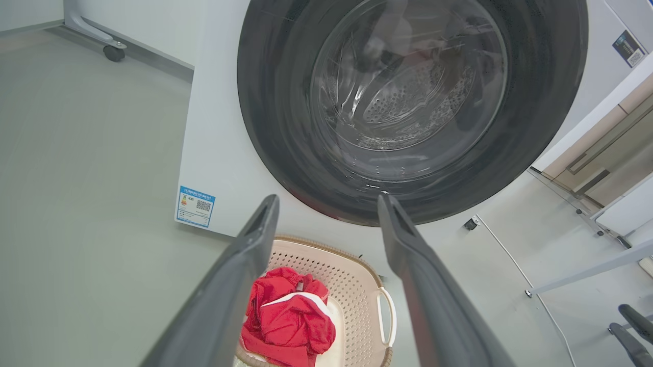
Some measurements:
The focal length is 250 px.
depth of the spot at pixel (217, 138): 0.431 m.
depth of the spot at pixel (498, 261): 1.230 m.
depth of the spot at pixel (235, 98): 0.386 m.
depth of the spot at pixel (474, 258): 1.137 m.
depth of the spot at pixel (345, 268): 0.555 m.
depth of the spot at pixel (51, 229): 0.458 m.
